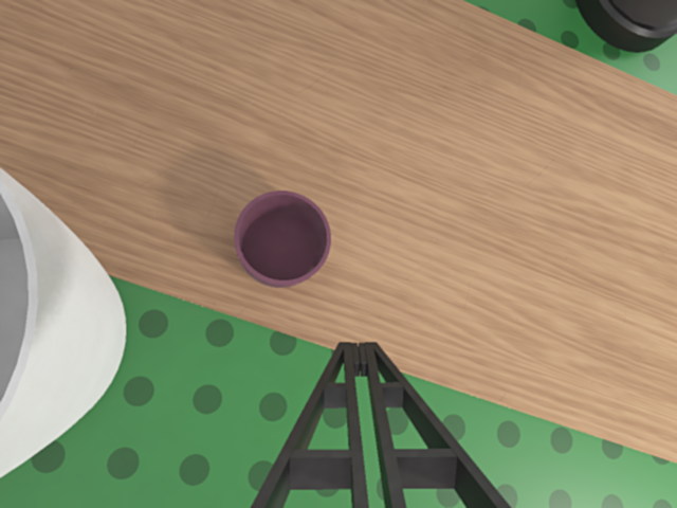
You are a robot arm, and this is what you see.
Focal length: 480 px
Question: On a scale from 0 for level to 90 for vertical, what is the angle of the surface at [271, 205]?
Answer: 85°

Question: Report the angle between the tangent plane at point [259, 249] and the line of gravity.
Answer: 90°

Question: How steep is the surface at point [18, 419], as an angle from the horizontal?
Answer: 90°

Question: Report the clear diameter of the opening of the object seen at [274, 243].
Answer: 5 centimetres

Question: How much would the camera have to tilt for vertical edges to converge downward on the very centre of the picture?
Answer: 16°

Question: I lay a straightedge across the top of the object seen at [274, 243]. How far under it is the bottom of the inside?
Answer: 3 centimetres

